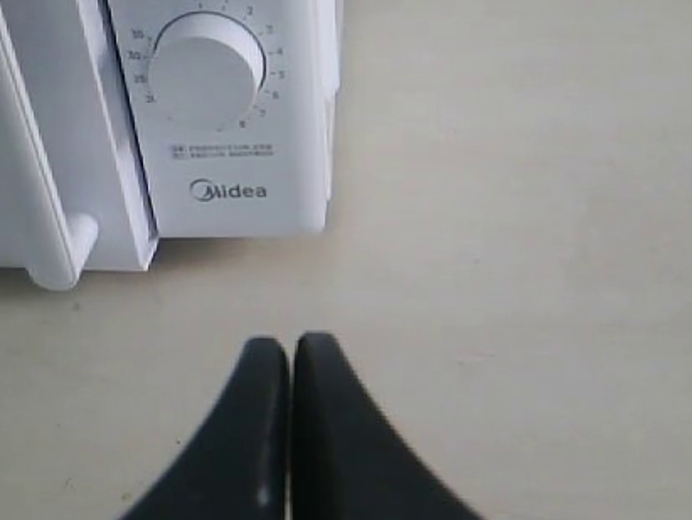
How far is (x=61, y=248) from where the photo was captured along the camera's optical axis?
332 mm

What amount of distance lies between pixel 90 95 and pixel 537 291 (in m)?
0.209

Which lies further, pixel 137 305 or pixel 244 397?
pixel 137 305

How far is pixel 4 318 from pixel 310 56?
0.186 m

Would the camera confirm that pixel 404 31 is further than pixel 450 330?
Yes

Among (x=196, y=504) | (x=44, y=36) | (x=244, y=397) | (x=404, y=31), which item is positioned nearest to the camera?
(x=196, y=504)

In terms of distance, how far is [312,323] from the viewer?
1.202 feet

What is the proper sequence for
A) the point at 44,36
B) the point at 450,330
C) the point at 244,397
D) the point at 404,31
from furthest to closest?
the point at 404,31, the point at 450,330, the point at 44,36, the point at 244,397

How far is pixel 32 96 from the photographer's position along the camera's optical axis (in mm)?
308

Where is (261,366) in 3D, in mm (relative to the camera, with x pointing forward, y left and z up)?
(106, 11, -13)

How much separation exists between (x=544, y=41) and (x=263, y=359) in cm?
49.0

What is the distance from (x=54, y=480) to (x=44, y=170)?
0.378 ft

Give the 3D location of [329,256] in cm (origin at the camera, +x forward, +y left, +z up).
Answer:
(39.9, 0.8, 0.2)

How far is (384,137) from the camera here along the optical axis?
47.4 centimetres

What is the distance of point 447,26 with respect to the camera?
576 millimetres

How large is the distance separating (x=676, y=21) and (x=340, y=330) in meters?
0.352

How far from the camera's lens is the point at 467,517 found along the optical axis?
0.077 metres

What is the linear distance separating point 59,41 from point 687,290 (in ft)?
0.914

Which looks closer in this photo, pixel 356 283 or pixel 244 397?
pixel 244 397

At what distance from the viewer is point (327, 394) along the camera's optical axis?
0.323ft

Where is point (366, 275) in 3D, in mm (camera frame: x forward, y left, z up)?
(388, -9, -7)

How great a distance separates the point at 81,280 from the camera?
1.295 feet

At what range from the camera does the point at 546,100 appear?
49.4cm
